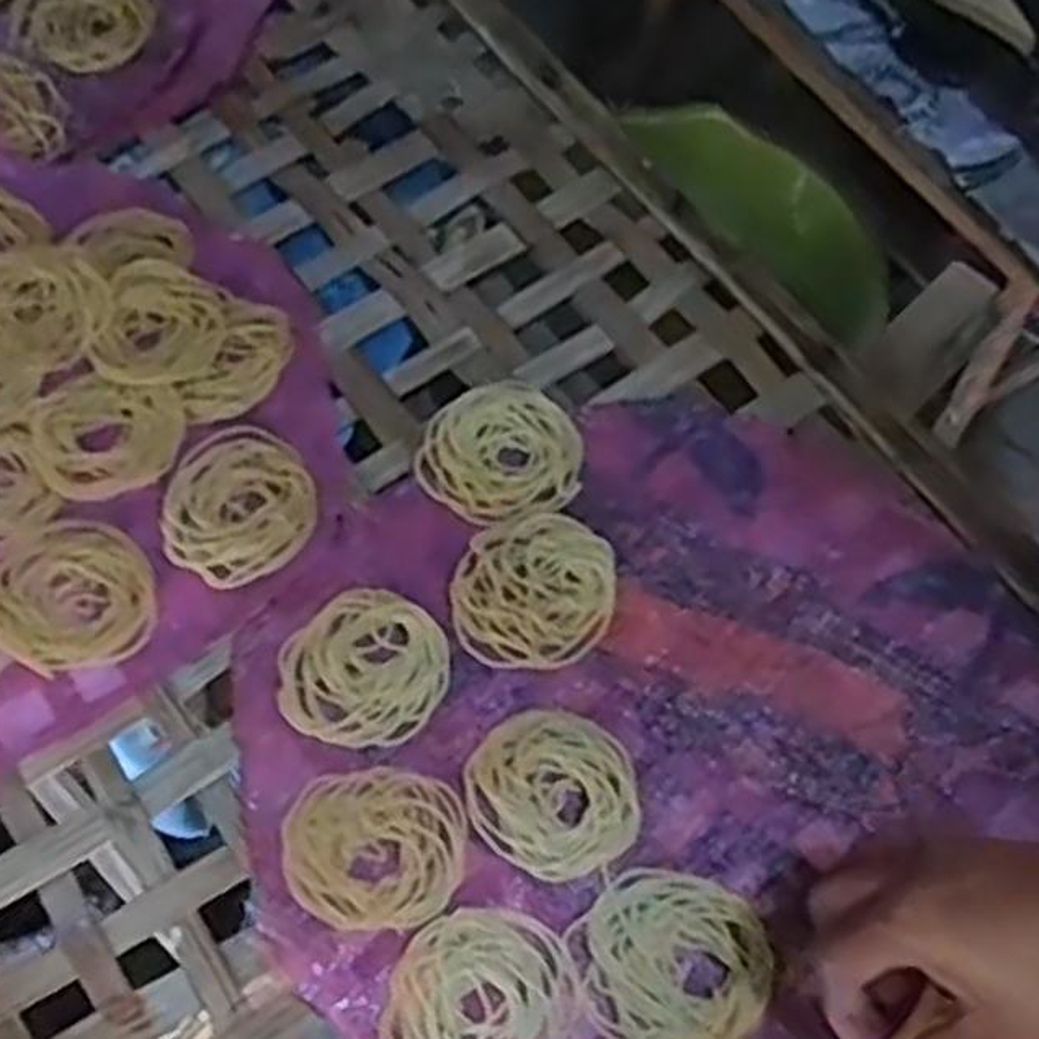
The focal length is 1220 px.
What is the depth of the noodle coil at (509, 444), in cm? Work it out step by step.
Opposite edges: (415, 456), (585, 455)
True size ≈ 7.8 cm
Size in pixels = √((585 − 415)² + (456 − 455)²) = 170 px
Distance from the camera = focal length × true size / size in pixels = 1220 × 7.8 / 170 = 56.0 cm
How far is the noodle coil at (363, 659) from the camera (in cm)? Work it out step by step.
Opposite edges: (278, 668), (451, 668)
True size ≈ 7.4 cm
Size in pixels = 451 − 278 = 173 px
Distance from the camera = focal length × true size / size in pixels = 1220 × 7.4 / 173 = 52.2 cm
